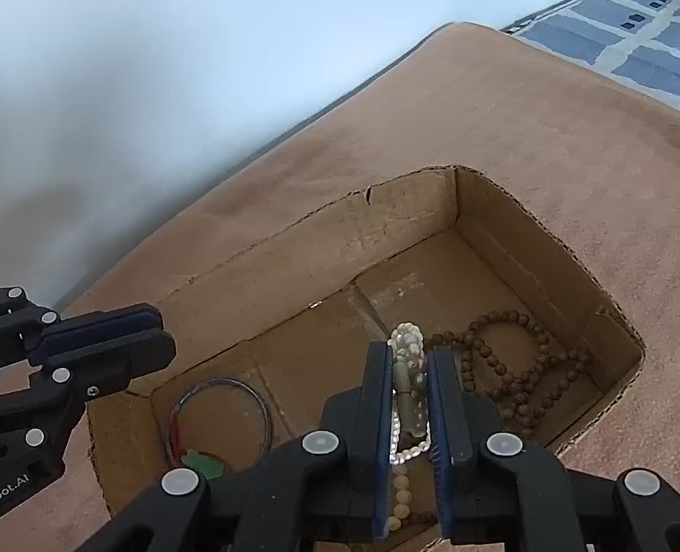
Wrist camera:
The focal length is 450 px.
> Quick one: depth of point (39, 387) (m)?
That's 0.129 m.
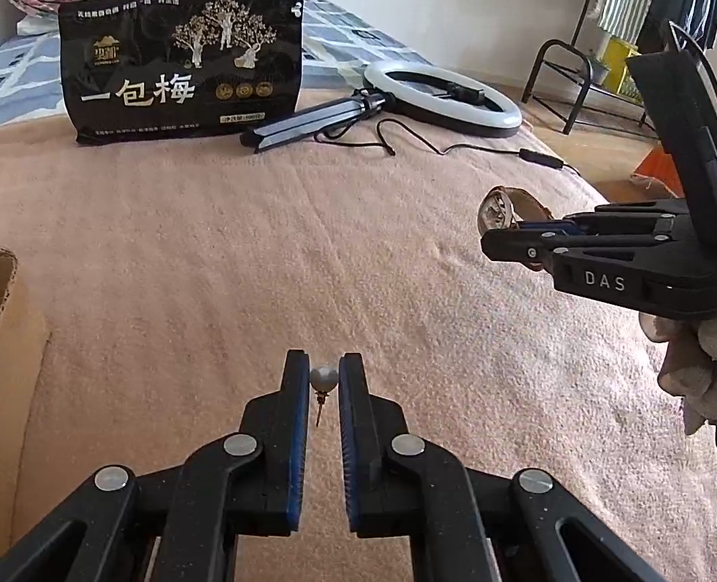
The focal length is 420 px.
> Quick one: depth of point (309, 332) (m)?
That's 0.248 m.
